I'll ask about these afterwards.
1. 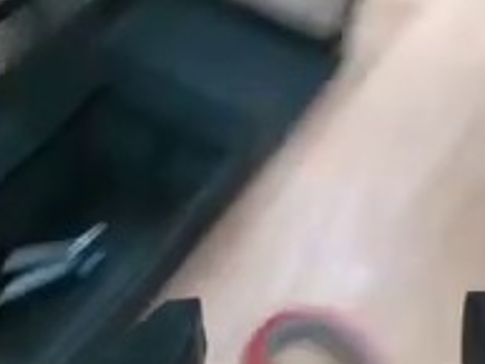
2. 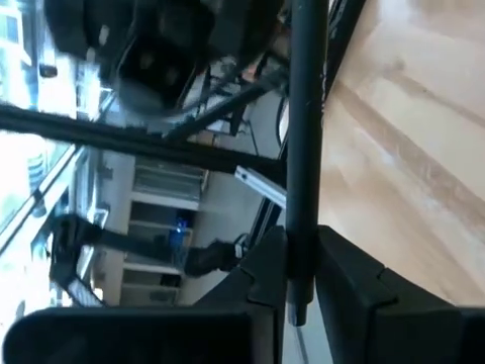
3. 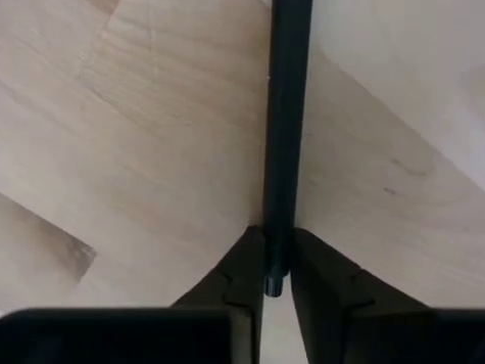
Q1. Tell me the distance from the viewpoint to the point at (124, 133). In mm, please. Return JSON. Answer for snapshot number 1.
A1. {"result_mm": 280}

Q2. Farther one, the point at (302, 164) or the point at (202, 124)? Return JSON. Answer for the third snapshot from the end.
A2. {"result": "point at (302, 164)"}

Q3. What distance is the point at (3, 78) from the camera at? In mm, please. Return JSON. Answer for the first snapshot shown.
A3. {"result_mm": 239}

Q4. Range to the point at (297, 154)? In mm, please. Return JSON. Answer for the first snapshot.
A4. {"result_mm": 322}

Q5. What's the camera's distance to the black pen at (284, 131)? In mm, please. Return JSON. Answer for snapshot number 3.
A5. {"result_mm": 75}

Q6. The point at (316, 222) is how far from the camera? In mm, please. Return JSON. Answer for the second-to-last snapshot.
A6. {"result_mm": 99}

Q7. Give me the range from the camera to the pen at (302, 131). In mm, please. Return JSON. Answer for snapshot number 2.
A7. {"result_mm": 93}

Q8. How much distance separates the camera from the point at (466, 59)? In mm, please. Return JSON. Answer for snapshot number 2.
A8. {"result_mm": 253}

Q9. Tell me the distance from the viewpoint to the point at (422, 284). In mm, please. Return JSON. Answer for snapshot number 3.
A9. {"result_mm": 94}

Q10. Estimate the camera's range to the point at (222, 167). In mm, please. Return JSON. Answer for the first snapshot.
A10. {"result_mm": 272}

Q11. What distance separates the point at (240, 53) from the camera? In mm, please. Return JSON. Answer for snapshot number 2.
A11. {"result_mm": 204}

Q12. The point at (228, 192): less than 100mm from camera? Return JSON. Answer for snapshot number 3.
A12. {"result": true}

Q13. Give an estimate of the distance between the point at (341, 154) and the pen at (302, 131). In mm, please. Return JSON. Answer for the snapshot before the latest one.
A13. {"result_mm": 362}

